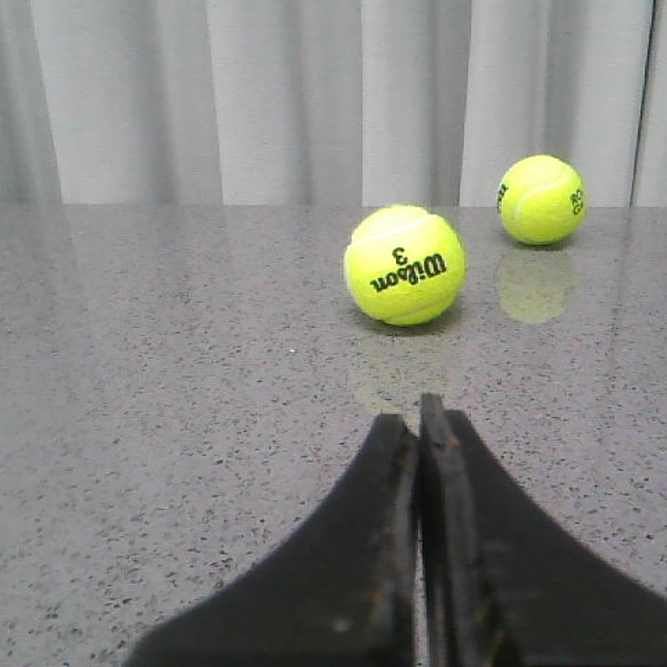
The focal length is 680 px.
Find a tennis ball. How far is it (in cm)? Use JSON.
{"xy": [405, 256], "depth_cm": 37.4}
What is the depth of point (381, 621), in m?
0.061
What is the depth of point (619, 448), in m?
0.291
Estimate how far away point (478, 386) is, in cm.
34.0
